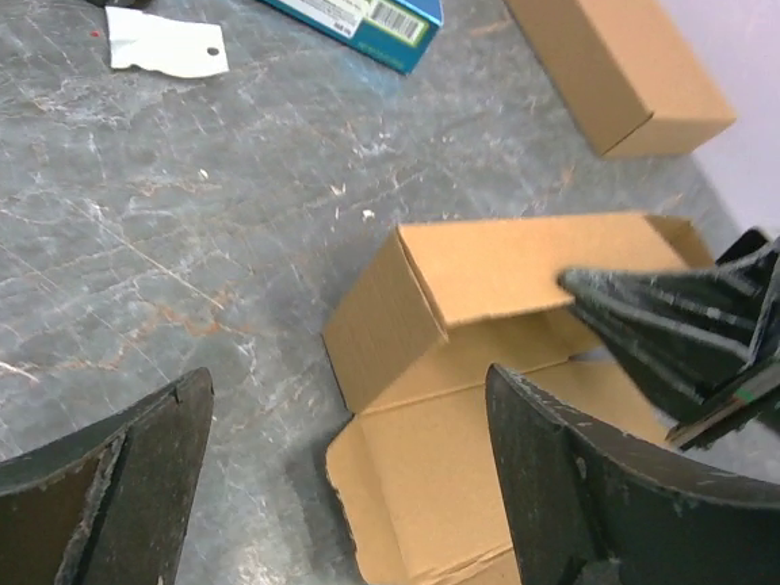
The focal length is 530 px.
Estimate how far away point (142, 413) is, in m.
0.11
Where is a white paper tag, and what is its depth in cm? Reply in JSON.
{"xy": [186, 49], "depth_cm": 32.3}
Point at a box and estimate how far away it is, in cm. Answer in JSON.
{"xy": [457, 298], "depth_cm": 21.4}
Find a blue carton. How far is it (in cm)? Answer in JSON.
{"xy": [390, 25], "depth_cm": 39.0}
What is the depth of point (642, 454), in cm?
8.7
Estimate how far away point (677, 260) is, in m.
0.29
